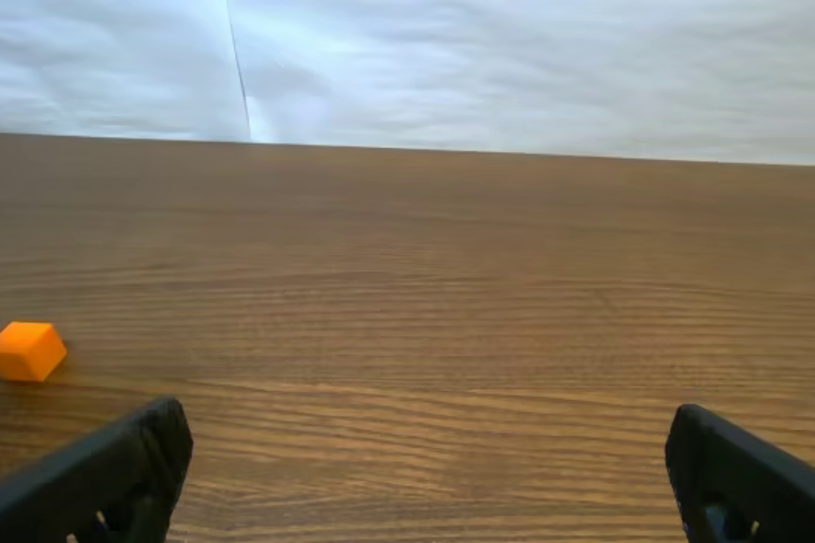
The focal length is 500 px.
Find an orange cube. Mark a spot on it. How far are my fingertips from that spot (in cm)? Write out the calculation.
Where the fingertips would meet: pixel (427, 428), depth ≈ 9.9 cm
Orange cube: pixel (24, 350), depth ≈ 30.1 cm
Forward = object depth - fingertip depth = 30.1 - 9.9 = 20.2 cm
Right of the fingertips ≈ -24.7 cm
Down from the fingertips ≈ 1.5 cm
Distance = √(forward² + right² + down²) = √(20.2² + (-24.7)² + 1.5²) = 31.9 cm
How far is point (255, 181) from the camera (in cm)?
54.2
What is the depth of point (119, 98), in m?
0.598
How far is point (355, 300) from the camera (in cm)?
39.0
